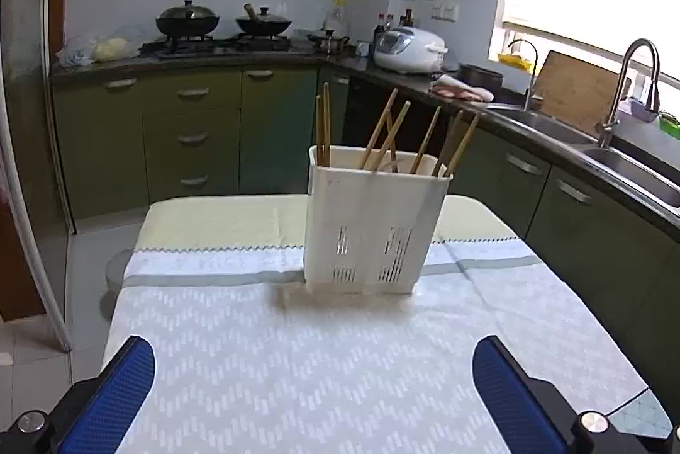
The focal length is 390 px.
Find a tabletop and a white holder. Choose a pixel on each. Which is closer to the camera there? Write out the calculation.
Tabletop: pixel (316, 406), depth ≈ 31.7 cm
White holder: pixel (375, 223), depth ≈ 39.4 cm
Depths: 31.7 < 39.4
Closer to the camera: tabletop
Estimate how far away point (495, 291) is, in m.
0.476
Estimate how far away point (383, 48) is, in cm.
157.3
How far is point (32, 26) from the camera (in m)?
0.993
